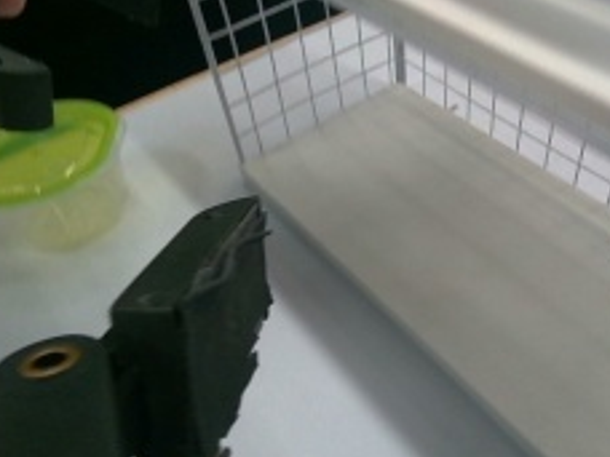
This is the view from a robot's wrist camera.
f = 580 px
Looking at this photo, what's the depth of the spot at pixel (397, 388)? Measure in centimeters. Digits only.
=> 30.9
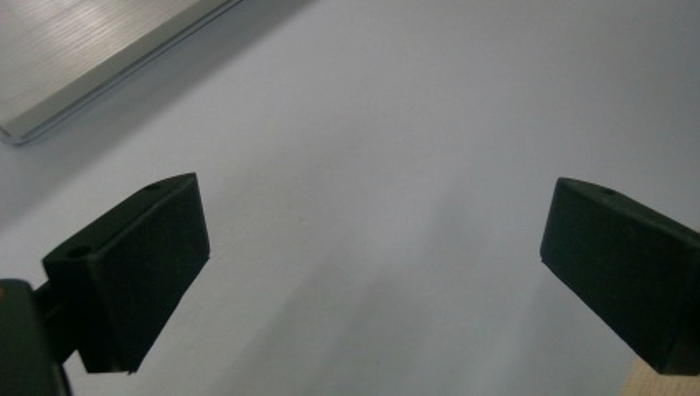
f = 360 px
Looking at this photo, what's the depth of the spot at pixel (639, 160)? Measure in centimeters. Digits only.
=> 15.4
